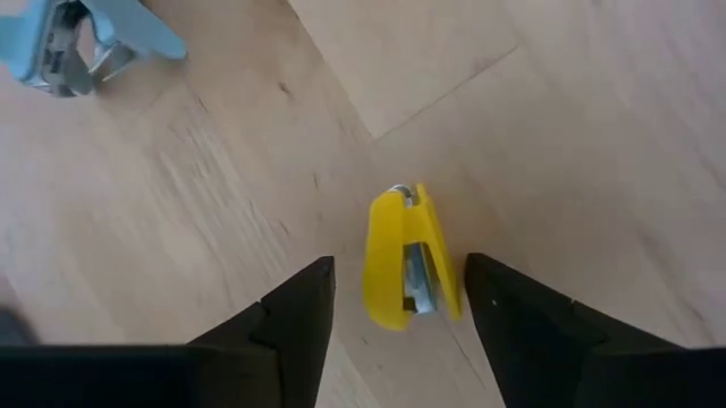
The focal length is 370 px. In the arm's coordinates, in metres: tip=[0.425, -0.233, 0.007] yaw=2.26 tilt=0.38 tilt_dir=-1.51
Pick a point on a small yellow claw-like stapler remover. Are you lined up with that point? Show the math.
Small yellow claw-like stapler remover: at (408, 261)
Going straight down, the gripper lands at: (399, 268)
Gap right in the image ≈ 0.003 m
Gap up in the image ≈ 0.004 m
Image right, in the arm's axes = (cos(yaw), sin(yaw)) = (cos(2.26), sin(2.26)) = (-0.636, 0.772)
Image up, in the arm's axes = (-sin(yaw), cos(yaw)) = (-0.772, -0.636)
Move = gap right * image right + gap up * image up = 0.003 * (-0.636, 0.772) + 0.004 * (-0.772, -0.636) = (-0.005, 0.000) m
Target = tip + move = (0.425, -0.233) + (-0.005, 0.000) = (0.420, -0.233) m
Length of the move = sqrt((-0.005)^2 + 0.000^2) = 0.005 m
Lined up (within 0.02 m)? 0.005 < 0.02, so yes
